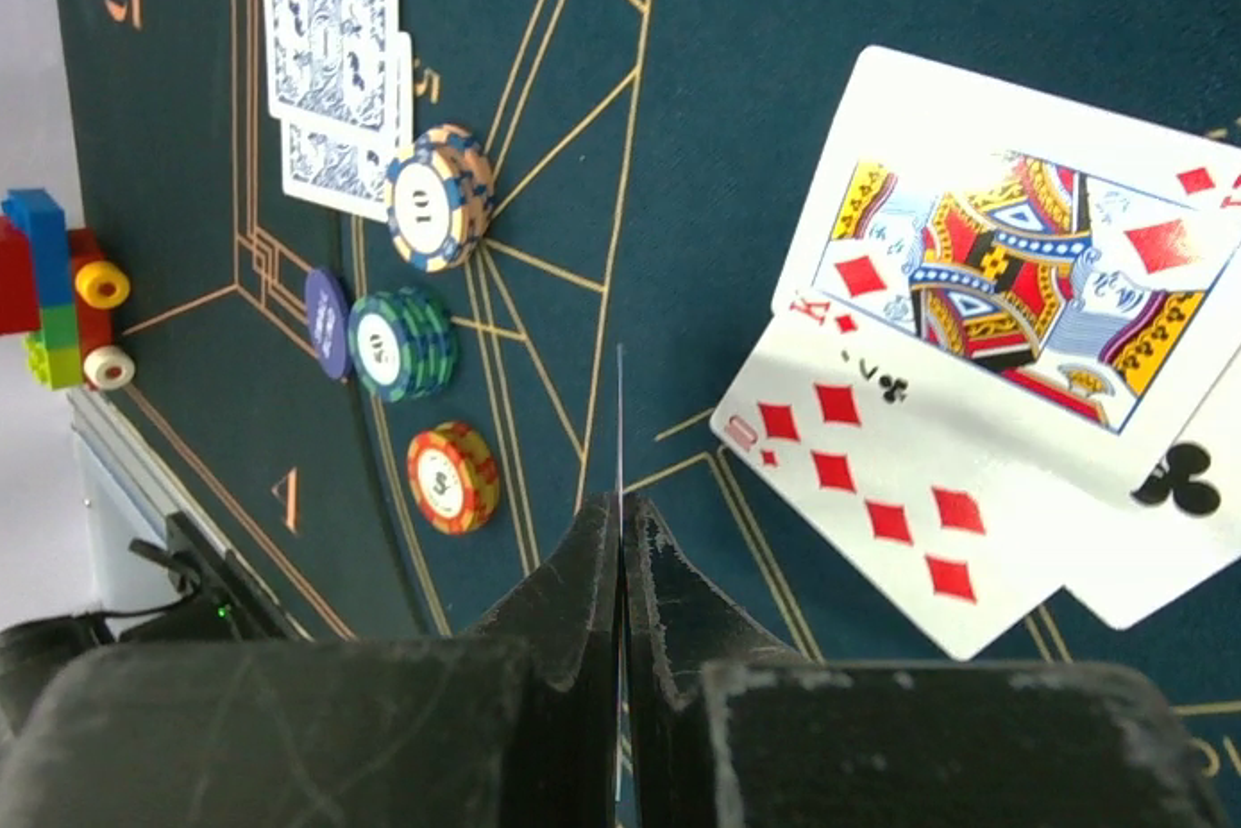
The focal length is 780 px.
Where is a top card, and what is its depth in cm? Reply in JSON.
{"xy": [1054, 236], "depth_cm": 15.0}
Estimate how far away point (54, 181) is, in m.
0.533
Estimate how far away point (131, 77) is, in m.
0.414
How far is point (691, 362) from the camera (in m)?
0.216
